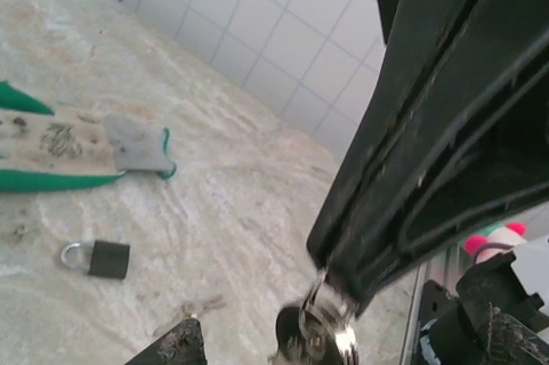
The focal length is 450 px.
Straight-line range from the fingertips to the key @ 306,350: 1.2 cm.
